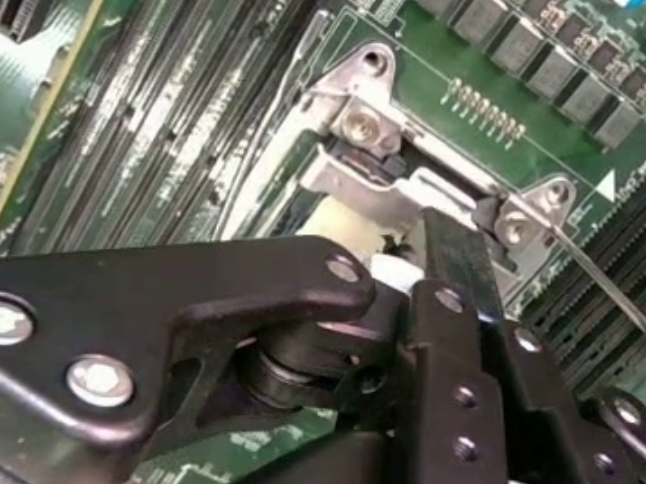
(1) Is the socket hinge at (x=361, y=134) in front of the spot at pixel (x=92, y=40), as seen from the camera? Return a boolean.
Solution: False
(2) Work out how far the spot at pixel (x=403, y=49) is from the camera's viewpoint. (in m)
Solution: 0.162
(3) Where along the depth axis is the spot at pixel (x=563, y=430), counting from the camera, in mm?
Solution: 93
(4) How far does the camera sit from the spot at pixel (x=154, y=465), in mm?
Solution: 219
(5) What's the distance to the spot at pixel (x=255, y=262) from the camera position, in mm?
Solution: 104
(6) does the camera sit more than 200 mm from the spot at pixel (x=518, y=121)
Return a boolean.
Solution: False
